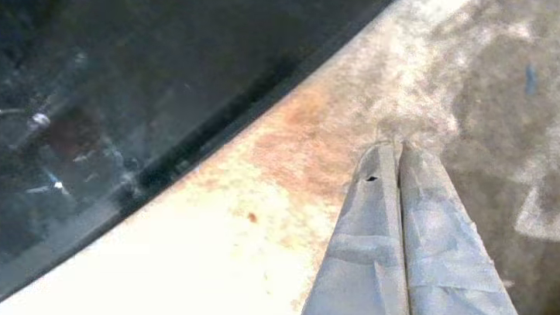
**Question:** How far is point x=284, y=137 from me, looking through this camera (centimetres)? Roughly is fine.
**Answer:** 54 cm

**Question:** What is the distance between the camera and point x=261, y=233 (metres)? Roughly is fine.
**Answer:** 0.56 m

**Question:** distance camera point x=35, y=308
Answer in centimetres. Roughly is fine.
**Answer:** 62 cm

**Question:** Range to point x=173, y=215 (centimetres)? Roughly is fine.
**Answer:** 57 cm

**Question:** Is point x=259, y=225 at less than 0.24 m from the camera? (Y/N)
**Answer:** N

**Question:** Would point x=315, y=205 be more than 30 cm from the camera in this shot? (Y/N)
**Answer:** Y

